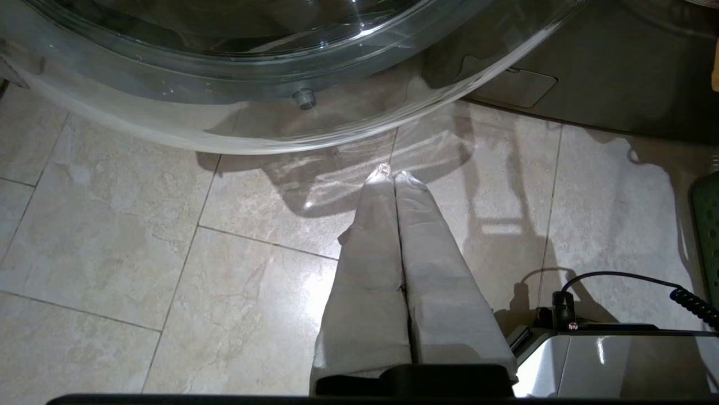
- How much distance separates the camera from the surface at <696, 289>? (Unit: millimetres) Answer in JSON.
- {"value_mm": 687}
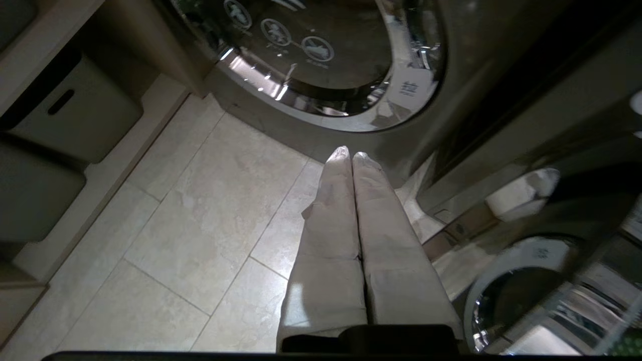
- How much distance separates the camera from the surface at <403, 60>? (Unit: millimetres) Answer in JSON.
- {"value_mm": 417}
